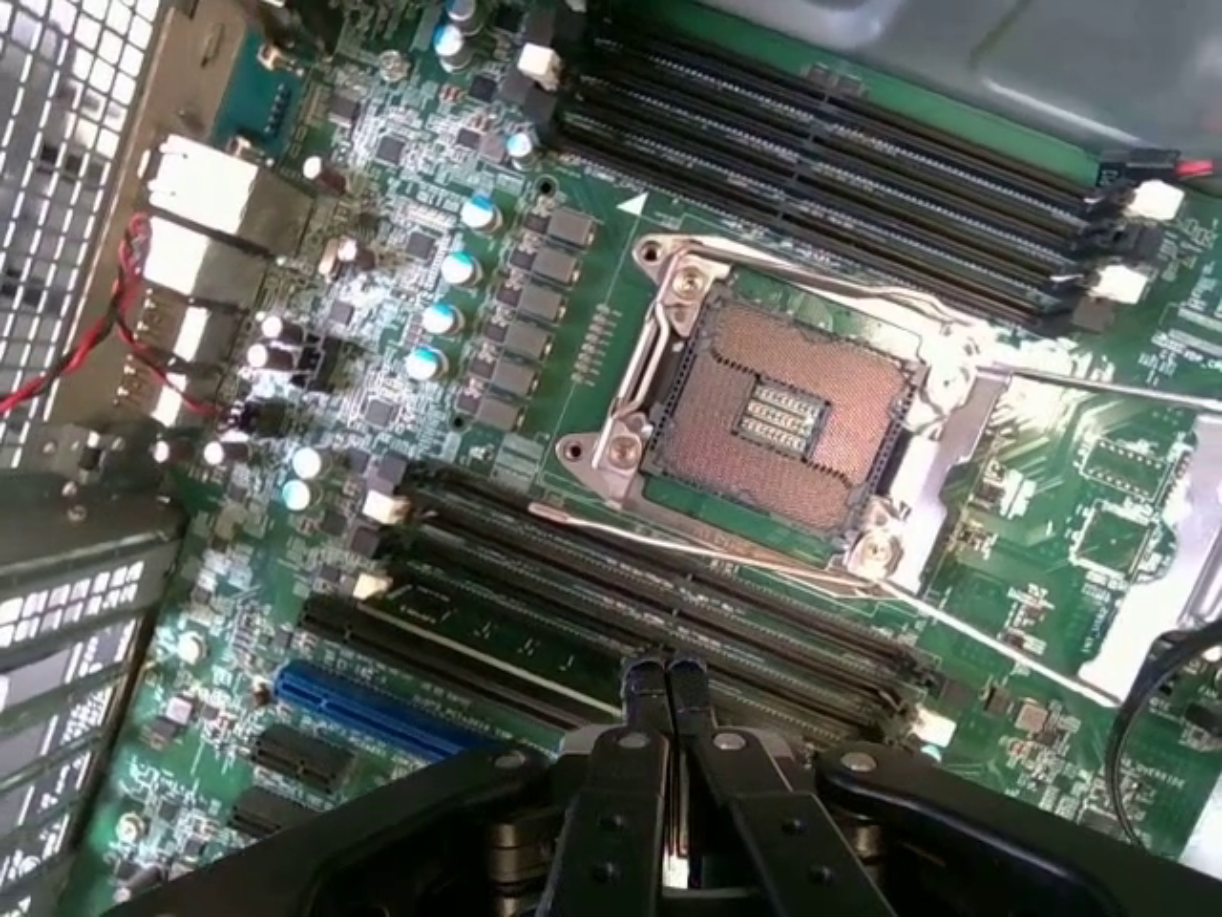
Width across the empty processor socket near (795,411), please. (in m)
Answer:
0.058
